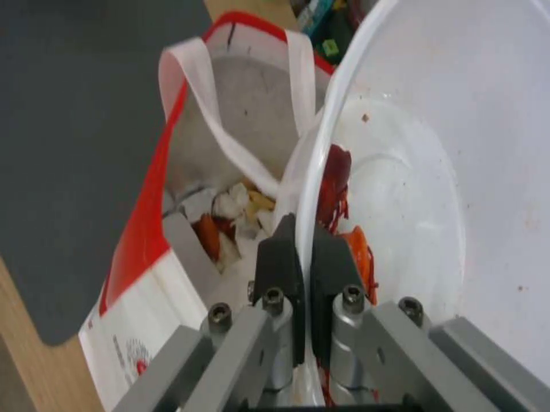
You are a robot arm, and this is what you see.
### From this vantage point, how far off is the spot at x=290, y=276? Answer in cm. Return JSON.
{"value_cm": 9.9}

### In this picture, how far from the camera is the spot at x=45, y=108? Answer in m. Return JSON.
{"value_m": 0.353}

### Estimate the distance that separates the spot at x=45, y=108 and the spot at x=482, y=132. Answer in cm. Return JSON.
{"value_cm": 47.2}

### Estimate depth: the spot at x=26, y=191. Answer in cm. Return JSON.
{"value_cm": 32.4}

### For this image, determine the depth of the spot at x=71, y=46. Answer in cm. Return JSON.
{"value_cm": 38.6}

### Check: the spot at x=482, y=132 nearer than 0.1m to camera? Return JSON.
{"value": false}

